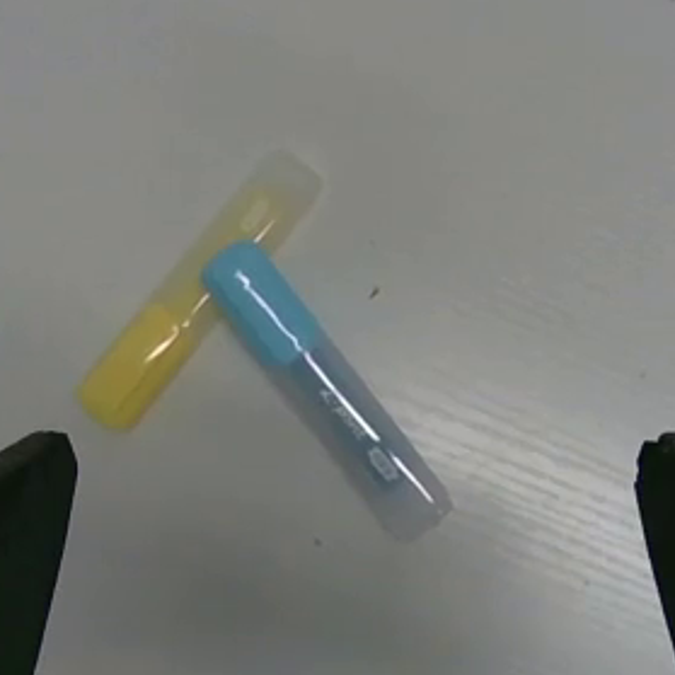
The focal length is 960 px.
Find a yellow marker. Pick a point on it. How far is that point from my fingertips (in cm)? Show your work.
Where the fingertips would meet: at (352, 457), depth ≈ 14.9 cm
Yellow marker: at (168, 330), depth ≈ 33.6 cm
Ahead = object depth - fingertip depth = 33.6 - 14.9 = 18.7 cm
Right of the fingertips ≈ -6.9 cm
Down from the fingertips ≈ -1.8 cm
Straight-line distance = √(ahead² + right² + down²) = √(18.7² + (-6.9)² + (-1.8)²) = 20.0 cm
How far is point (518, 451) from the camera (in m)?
0.333
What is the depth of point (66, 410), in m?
0.343
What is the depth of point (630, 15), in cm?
36.1
